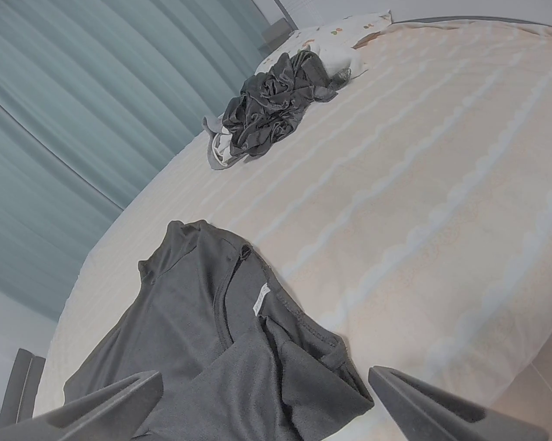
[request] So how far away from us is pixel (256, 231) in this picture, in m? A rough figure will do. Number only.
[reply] 0.31
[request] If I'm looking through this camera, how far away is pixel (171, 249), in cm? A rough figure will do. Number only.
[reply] 42
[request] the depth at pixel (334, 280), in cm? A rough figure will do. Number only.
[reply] 19
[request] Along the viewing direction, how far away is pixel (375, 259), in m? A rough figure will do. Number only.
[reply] 0.18
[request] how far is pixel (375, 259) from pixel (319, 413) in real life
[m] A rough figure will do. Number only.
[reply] 0.13
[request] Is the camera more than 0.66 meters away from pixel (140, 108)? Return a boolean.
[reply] True
